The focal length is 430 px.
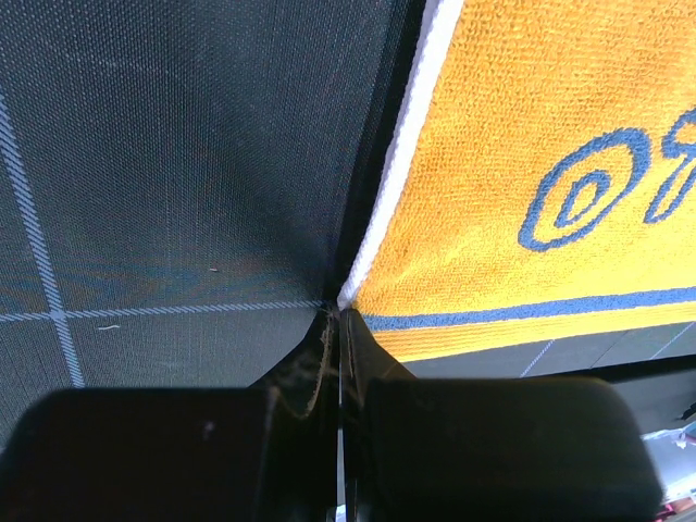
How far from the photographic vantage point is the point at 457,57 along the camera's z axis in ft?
0.312

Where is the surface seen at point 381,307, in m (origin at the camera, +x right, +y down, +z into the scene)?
(0.011, 0.015, 0.149)

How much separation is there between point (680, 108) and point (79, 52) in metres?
0.151

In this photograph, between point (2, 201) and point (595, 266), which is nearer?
point (2, 201)

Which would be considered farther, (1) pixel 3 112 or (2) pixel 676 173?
(2) pixel 676 173

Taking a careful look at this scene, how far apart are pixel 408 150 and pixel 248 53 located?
4.3cm

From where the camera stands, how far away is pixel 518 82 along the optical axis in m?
0.103

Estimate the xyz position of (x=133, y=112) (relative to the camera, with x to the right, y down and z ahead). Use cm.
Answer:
(-4.4, -3.1, 8.7)

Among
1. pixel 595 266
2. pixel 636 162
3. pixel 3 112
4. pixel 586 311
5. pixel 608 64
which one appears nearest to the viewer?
pixel 3 112

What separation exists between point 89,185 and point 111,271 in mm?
27

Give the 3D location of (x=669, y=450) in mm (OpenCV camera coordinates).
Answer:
(359, 210, 474)

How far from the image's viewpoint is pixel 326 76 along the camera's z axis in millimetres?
93

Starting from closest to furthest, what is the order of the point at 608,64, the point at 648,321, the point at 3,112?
the point at 3,112 < the point at 608,64 < the point at 648,321

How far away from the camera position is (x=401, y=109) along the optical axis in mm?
102

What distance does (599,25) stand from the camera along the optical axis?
0.324 feet

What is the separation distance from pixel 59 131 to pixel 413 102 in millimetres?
76

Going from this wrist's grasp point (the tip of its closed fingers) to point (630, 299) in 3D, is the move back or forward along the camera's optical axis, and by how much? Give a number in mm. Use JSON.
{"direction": "forward", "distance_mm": 46}

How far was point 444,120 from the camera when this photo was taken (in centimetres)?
10.5

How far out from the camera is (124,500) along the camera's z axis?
29 millimetres

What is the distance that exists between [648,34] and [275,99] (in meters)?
0.093

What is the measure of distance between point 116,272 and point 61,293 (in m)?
0.016

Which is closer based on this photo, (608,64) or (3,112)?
(3,112)

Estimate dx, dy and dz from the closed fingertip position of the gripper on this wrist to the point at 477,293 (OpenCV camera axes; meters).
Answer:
(0.051, -0.007, 0.008)

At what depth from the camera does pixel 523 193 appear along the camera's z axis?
0.128 meters

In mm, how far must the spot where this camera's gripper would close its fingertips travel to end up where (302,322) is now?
13

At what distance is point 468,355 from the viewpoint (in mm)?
199

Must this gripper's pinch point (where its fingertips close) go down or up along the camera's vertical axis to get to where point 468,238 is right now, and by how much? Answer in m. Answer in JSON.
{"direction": "up", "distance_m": 0.026}
